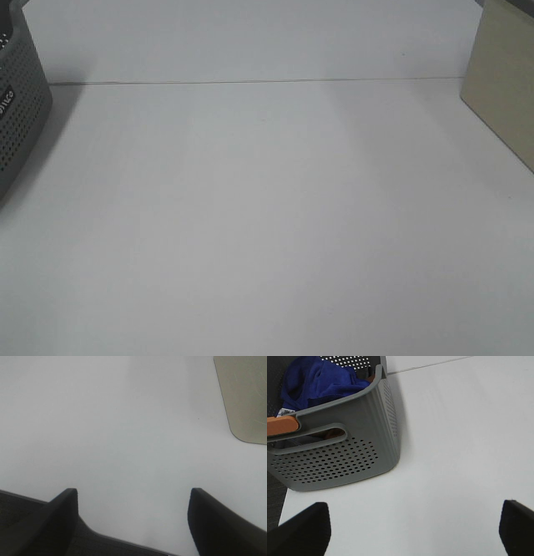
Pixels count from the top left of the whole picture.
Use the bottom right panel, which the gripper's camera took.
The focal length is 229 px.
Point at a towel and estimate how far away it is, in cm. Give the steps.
Pixel: (316, 381)
Edges: (281, 388), (352, 368)
Apparent span = √((352 - 281)² + (388 - 368)²) = 74 px
True span ≈ 17.4 cm
Depth = focal length · true span / apparent span = 229 · 17.4 / 74 = 53.8 cm
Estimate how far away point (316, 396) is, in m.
0.513
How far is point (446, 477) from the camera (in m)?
0.428
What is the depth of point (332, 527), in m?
0.398
